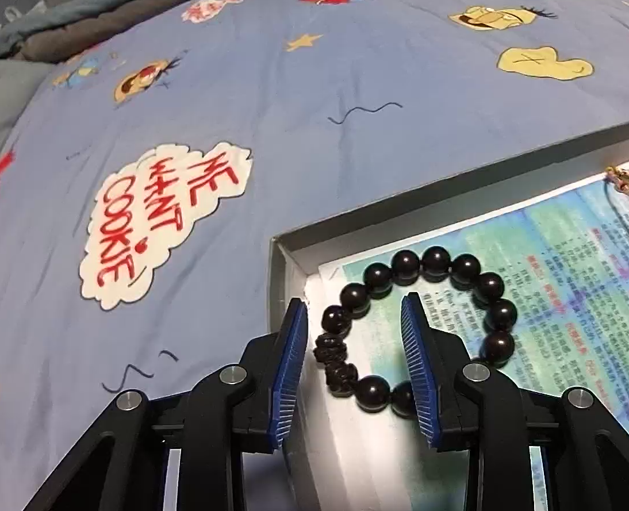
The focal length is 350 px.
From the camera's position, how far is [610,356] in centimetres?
11.5

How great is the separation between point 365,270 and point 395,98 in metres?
0.162

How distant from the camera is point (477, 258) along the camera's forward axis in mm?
156

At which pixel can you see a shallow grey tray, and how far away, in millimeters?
(471, 184), 160 millimeters

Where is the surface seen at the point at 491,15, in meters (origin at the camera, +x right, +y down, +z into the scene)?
(0.216, -0.300, 0.327)

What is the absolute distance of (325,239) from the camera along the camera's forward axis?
171 millimetres

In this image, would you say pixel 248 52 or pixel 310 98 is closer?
pixel 310 98

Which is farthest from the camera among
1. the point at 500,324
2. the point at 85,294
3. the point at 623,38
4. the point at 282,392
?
the point at 623,38

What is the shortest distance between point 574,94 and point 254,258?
27.9 cm

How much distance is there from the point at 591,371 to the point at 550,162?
0.112m

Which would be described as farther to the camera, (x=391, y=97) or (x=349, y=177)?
(x=391, y=97)

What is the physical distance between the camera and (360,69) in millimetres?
297

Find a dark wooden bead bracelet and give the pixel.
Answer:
(434, 263)

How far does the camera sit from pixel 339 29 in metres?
0.372

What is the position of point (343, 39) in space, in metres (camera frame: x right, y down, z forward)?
(0.028, -0.243, 0.348)

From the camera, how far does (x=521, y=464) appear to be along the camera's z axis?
48 millimetres

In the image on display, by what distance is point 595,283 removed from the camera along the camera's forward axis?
136 millimetres

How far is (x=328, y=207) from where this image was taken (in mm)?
209
